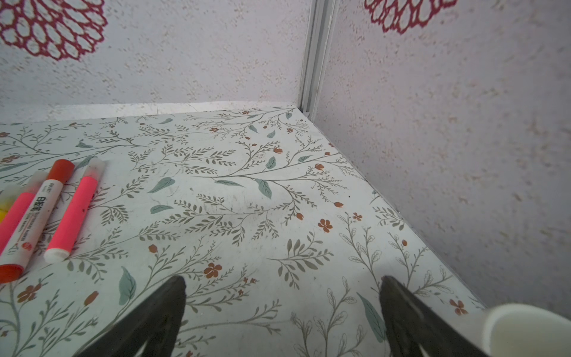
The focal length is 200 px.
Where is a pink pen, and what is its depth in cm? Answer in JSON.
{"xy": [58, 250], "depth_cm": 17.1}
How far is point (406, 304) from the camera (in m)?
0.075
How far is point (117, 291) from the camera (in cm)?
16.4
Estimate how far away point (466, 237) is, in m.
0.243
